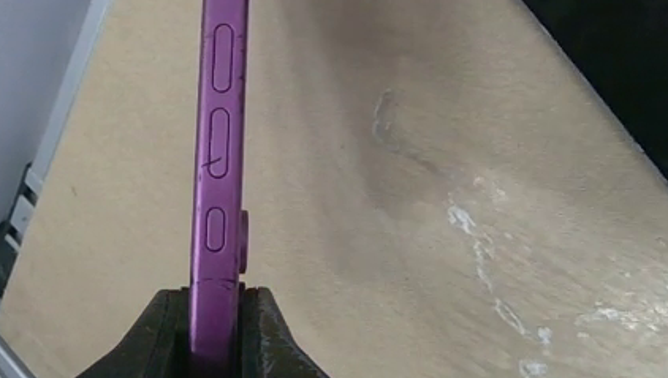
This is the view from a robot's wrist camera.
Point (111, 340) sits 29.3 cm from the camera.
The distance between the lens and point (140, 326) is 11.3 cm.
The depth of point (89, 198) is 27.4 cm.
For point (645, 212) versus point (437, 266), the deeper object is point (437, 266).
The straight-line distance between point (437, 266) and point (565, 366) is 4.4 cm.
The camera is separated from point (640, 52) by 16.0 cm.
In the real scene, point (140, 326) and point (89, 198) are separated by 17.6 cm, point to point.
